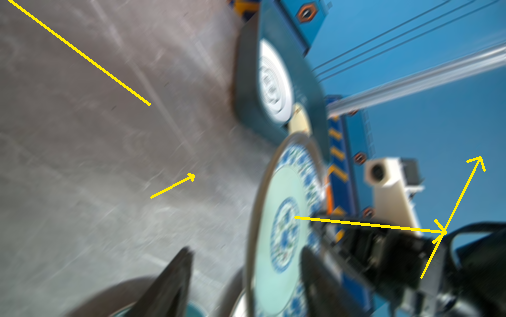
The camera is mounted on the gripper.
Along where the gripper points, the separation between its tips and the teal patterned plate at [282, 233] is 0.037 m.
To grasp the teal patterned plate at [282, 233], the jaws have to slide right.
